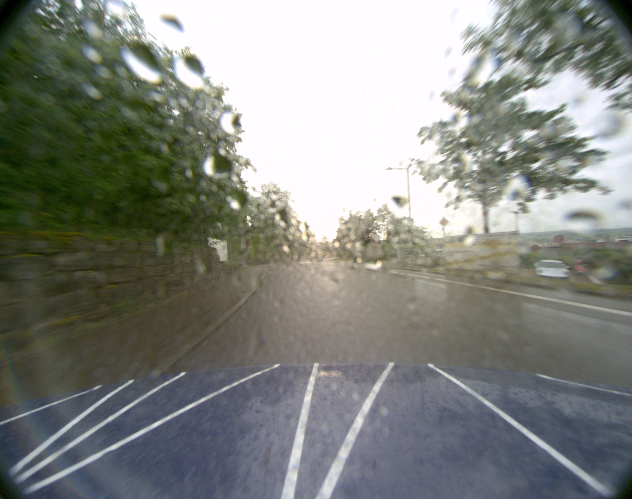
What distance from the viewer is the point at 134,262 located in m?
6.65

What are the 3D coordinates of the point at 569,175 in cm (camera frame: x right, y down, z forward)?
(1145, -349, 1006)

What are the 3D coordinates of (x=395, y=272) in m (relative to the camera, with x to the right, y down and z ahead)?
(5.04, 1.32, 14.28)

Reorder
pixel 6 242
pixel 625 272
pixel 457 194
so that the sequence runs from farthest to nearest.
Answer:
pixel 625 272 > pixel 457 194 > pixel 6 242

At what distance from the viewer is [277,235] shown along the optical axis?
222 feet

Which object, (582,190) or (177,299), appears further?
(582,190)

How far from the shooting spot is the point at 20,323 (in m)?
3.74

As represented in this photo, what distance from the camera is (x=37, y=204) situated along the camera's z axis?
5.28 metres

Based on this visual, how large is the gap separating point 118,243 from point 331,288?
7370 millimetres

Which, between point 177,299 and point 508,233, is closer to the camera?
point 177,299

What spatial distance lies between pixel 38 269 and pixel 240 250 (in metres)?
49.6

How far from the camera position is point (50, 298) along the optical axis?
4.32m

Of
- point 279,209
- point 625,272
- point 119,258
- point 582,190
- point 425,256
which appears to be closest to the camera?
point 119,258

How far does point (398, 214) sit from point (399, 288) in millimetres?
65571

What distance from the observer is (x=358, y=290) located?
28.7 ft

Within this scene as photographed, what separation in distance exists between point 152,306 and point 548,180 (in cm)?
1749

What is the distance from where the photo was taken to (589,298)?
580 cm

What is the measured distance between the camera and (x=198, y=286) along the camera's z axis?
10.1 m

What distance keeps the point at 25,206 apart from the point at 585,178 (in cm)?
1775

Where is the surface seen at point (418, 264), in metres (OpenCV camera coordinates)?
(11.33, 1.41, 24.96)

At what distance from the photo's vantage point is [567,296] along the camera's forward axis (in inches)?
244

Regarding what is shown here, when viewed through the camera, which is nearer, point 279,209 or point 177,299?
point 177,299

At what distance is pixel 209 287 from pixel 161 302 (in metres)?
3.53
